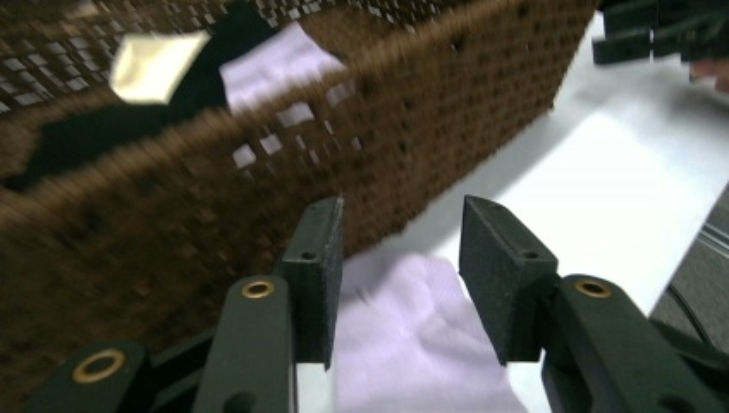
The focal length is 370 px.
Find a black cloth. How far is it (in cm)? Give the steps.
Pixel: (79, 138)
Opposite edges: (19, 190), (270, 27)
Apparent span = sqrt((270 - 19)**2 + (190 - 27)**2) = 299 px
True span ~ 20.0 cm
Depth = focal length * true span / apparent span = 370 * 20.0 / 299 = 24.7 cm
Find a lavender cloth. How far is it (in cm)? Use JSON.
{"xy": [416, 365], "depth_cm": 17.5}
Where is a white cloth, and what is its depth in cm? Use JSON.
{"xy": [155, 55], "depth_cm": 29.4}
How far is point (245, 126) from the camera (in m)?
0.10
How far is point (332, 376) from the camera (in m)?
0.17
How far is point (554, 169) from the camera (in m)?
0.27
